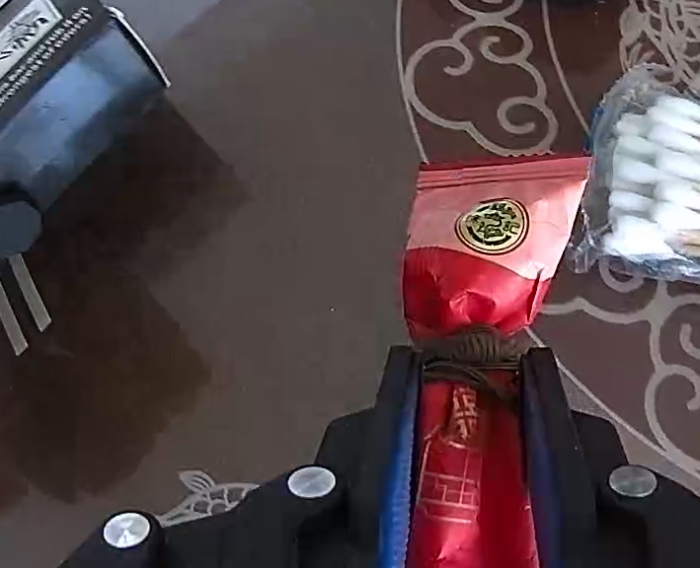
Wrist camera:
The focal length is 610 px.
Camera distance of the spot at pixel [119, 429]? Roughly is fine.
The depth is 17 centimetres.
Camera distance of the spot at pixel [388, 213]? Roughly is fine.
The depth is 17 centimetres.
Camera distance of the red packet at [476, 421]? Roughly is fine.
The depth is 10 centimetres.
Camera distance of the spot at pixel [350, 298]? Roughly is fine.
The depth is 17 centimetres.
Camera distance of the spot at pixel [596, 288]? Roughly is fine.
The depth is 15 centimetres.
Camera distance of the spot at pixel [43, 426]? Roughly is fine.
The depth is 17 centimetres.
